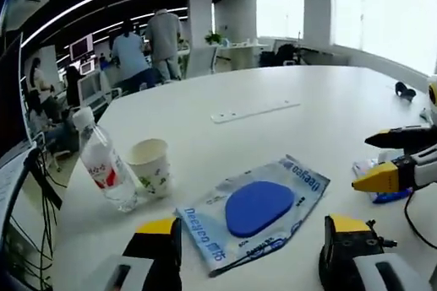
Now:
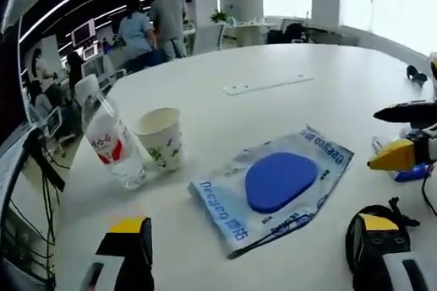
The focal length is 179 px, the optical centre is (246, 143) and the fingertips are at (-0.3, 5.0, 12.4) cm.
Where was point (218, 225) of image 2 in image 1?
[200, 248]
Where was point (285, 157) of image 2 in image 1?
[263, 185]
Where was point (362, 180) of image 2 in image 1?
[338, 206]
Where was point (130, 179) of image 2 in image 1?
[123, 203]
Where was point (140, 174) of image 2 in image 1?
[133, 198]
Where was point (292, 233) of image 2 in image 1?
[266, 255]
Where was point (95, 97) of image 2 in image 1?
[91, 127]
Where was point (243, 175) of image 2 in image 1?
[223, 202]
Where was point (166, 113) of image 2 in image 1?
[155, 145]
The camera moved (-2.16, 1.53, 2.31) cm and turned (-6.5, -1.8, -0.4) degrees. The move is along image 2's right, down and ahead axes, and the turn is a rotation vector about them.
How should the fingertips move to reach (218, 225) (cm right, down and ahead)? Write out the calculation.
Match in image 1: (200, 248)
Lens distortion: too large to triangulate
Depth by eye ≈ 17.9 cm
Right of the camera ≈ -3.0 cm
Down from the camera ≈ 9.0 cm
From the fingertips = (right, down, depth) - fingertips = (-3.0, 9.0, 17.9) - (-0.3, 5.0, 12.4) = (-2.7, 4.0, 5.5) cm
Between the fingers? no
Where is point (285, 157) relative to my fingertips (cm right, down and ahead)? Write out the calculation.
Match in image 1: (263, 185)
Lens distortion: small
Without the rotation = (263, 185) rotated by (6.5, 1.8, 0.4) degrees = (268, 164)
Parallax in x = 268 - 285 = -17 px
Pixels from centre = 268 - 246 = 22 px
Depth = (focal length · move right - pixels from centre · move ahead) / parallax = (179 · (-2.16) - 22 · 2.31) / (-17) = (-386.64 - 50.82) / (-17) = -437.46 / (-17) = 25.7 cm
Right of the camera = (x - centre x) · depth / focal length = (285 - 246) · 25.7 / 179 = 5.6 cm
Down from the camera = (y - centre y) · depth / focal length = (157 - 143) · 25.7 / 179 = 2.0 cm
From the fingertips = (right, down, depth) - fingertips = (5.6, 2.0, 25.7) - (-0.3, 5.0, 12.4) = (5.9, -3.0, 13.3) cm
Between the fingers? no
